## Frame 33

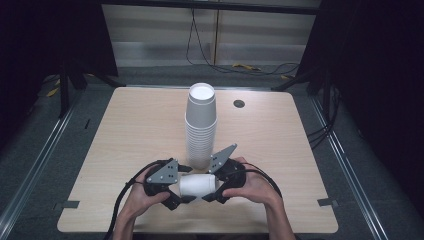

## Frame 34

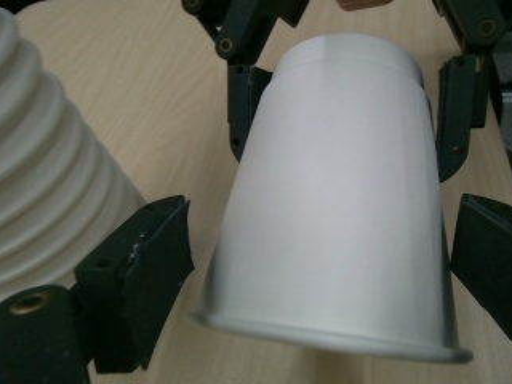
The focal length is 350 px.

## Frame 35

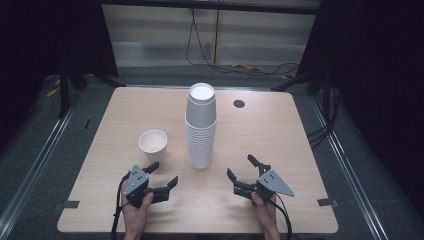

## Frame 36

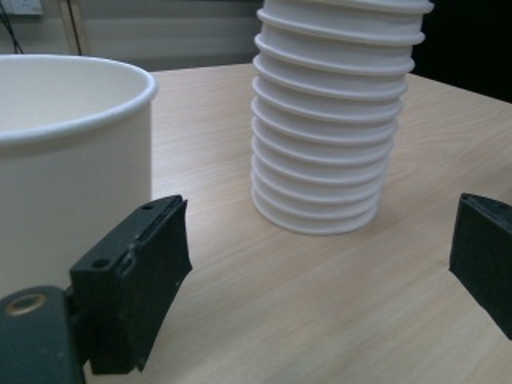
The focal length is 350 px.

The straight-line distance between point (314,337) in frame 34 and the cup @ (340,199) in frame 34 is 28 mm.
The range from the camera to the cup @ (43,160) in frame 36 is 104 mm.
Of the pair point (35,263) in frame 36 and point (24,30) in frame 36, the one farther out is point (24,30) in frame 36.
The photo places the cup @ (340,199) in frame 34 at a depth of 73 mm.
